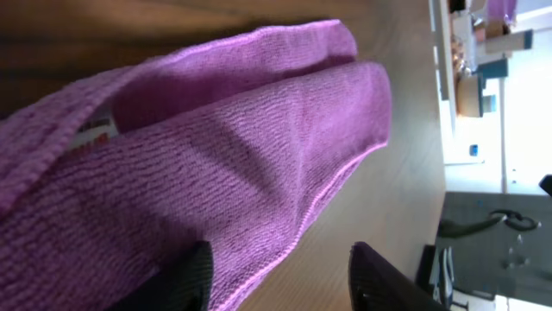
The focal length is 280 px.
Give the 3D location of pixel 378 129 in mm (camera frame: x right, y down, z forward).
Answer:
(89, -24, 249)

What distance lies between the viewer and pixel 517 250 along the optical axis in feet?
9.463

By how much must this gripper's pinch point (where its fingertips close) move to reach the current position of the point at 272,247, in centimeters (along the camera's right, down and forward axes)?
(-0.2, 0.8, 3.3)

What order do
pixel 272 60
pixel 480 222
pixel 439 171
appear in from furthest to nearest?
pixel 480 222 → pixel 439 171 → pixel 272 60

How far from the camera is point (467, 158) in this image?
11.246ft

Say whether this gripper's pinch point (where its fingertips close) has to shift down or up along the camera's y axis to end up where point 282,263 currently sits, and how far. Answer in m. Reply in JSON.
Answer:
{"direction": "down", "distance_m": 0.034}

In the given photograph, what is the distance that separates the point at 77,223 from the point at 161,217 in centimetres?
2.3

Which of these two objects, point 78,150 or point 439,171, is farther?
point 439,171

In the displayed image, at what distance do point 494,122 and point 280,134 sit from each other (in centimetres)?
389.1

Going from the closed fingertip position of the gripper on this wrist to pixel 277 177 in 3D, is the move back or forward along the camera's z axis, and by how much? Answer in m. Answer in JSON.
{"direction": "forward", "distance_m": 0.037}

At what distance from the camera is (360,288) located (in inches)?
3.20

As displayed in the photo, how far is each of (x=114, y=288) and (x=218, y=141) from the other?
0.186ft

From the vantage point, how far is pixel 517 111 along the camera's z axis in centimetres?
301.1

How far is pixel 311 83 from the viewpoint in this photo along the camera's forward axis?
163 millimetres

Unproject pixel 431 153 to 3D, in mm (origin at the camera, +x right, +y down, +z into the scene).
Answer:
(360, -7, 652)

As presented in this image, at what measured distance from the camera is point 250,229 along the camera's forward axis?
4.67 inches

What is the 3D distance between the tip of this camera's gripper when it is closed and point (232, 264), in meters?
0.026

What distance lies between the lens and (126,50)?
0.105 metres

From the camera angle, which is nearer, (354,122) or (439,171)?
(354,122)

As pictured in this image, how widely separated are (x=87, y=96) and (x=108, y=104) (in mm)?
11

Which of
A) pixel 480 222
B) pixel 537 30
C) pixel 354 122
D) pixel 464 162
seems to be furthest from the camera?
pixel 464 162

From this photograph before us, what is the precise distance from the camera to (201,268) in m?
0.085

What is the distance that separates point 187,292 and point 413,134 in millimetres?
508

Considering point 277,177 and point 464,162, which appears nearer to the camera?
point 277,177

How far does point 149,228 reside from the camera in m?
0.087

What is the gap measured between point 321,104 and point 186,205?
4.23 inches

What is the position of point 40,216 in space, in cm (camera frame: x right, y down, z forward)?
(-5.7, 1.5, 6.7)
